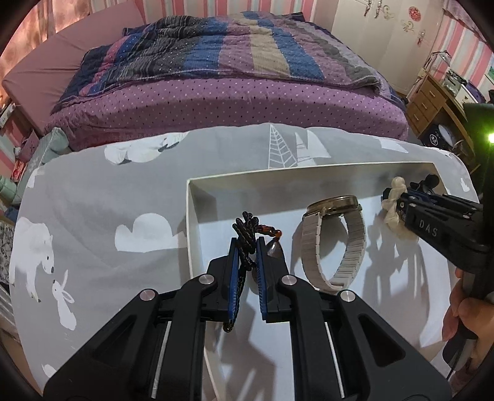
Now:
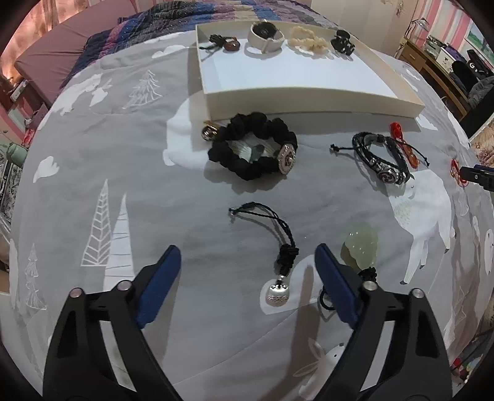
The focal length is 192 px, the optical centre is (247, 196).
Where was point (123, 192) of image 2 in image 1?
out of view
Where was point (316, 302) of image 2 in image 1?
out of view
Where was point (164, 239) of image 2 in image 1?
out of view
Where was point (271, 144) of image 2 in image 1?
out of view
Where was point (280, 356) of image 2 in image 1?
out of view
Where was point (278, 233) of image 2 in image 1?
out of view
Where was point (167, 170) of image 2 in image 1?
out of view
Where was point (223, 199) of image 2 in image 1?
out of view
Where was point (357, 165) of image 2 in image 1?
out of view
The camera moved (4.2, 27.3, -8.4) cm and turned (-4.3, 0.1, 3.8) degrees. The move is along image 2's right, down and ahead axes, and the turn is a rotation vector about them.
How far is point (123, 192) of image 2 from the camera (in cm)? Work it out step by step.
Same point in image 1: out of view, so can't triangulate
Estimated depth ≈ 13.6 cm
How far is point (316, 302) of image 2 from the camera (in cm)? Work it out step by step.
Same point in image 1: out of view, so can't triangulate
Estimated depth ≈ 11.2 cm
